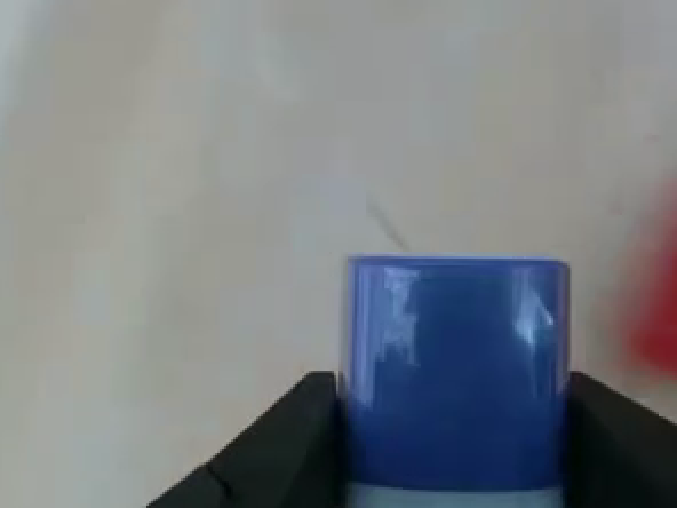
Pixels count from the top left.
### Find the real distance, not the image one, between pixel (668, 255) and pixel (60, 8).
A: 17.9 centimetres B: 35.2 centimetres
A

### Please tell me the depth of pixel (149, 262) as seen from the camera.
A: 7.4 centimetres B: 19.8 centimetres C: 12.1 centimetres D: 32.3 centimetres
B

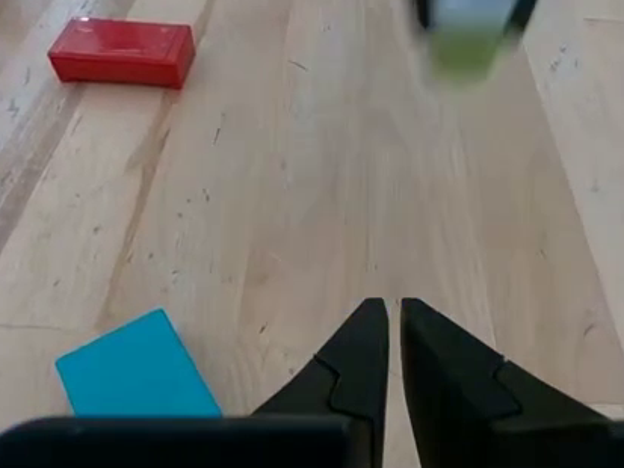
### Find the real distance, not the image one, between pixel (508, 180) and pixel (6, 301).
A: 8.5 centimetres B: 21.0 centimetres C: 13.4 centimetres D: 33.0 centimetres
B

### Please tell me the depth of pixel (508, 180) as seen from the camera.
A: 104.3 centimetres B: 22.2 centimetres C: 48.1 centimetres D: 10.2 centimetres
B

